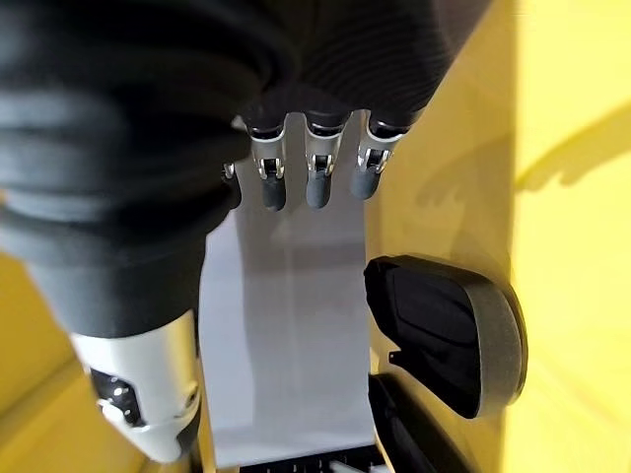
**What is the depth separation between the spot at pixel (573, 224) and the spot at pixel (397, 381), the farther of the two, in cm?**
~31.9 cm.

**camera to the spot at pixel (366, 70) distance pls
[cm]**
~7.5 cm.

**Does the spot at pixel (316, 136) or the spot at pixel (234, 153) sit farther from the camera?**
The spot at pixel (316, 136).

